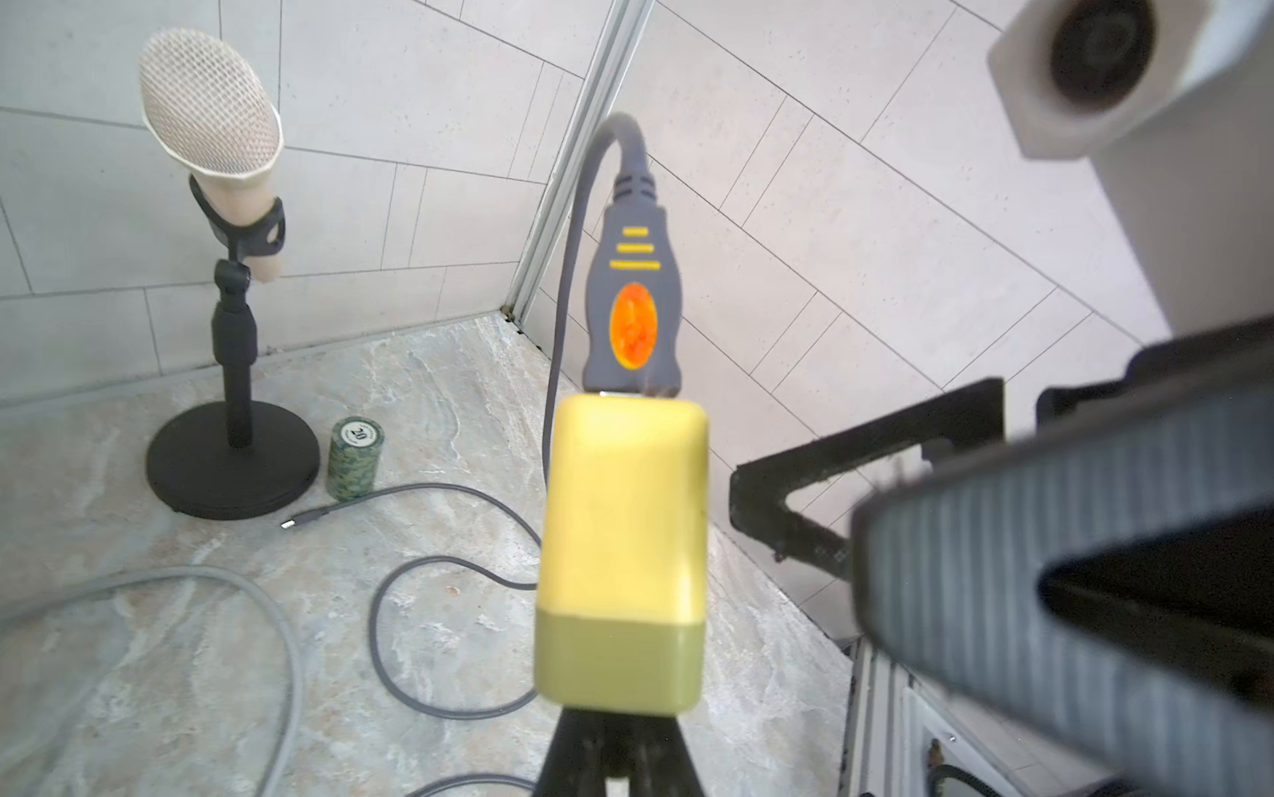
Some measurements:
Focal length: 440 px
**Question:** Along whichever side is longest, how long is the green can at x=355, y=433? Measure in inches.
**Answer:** approximately 2.8 inches

